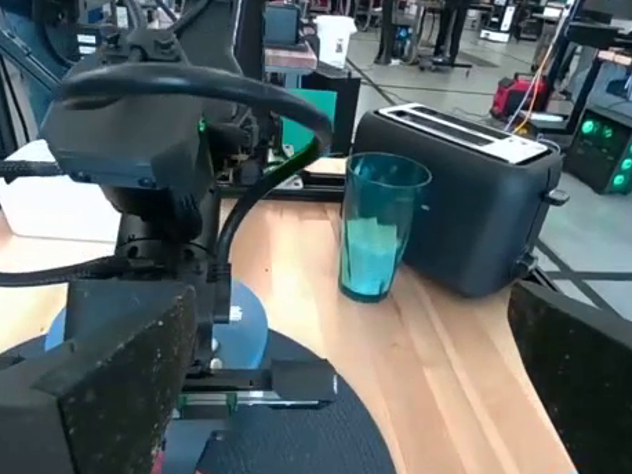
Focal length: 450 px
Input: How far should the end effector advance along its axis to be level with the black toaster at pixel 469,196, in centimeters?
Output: Something like 38.1 cm.
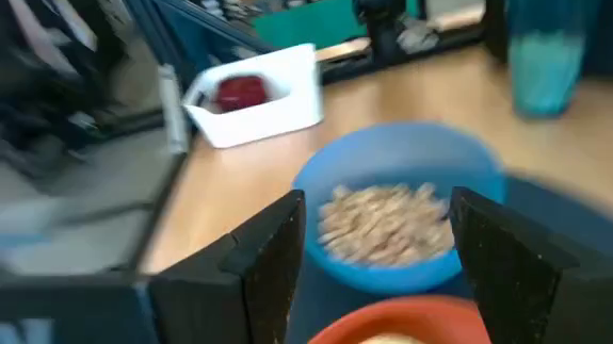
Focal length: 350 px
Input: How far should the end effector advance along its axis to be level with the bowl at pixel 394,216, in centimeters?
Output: Something like 17.0 cm.
